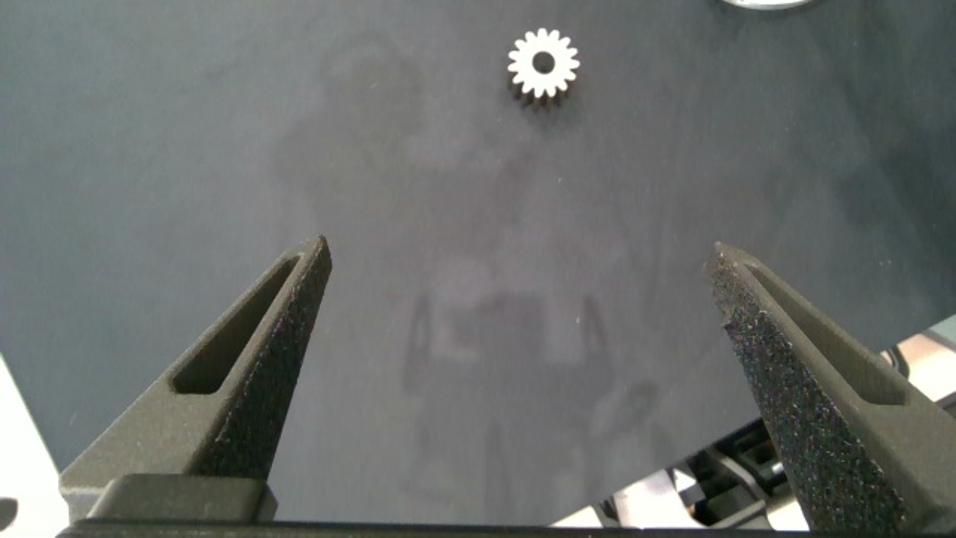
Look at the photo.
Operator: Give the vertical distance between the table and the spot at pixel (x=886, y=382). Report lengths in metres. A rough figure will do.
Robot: 0.23 metres
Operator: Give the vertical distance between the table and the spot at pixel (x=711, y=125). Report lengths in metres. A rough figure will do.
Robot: 0.00 metres
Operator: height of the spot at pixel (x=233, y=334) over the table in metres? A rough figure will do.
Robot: 0.22 metres
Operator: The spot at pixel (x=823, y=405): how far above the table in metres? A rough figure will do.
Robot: 0.23 metres
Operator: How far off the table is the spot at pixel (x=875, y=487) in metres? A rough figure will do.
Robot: 0.24 metres
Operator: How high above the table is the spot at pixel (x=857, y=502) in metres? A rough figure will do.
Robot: 0.24 metres
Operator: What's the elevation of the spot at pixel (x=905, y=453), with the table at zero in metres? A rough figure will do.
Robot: 0.24 metres
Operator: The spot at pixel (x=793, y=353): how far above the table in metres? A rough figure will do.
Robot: 0.23 metres
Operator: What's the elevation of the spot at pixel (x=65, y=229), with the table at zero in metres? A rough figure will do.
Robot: 0.00 metres
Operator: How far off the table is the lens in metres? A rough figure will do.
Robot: 0.31 metres
